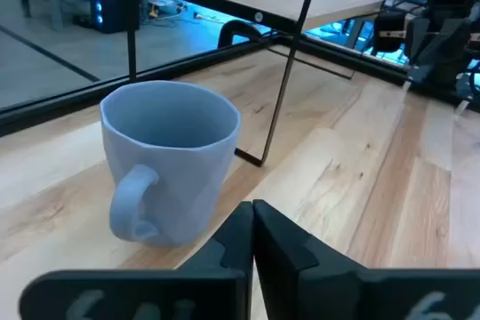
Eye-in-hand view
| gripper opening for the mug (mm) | 71 |
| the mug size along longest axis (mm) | 119 |
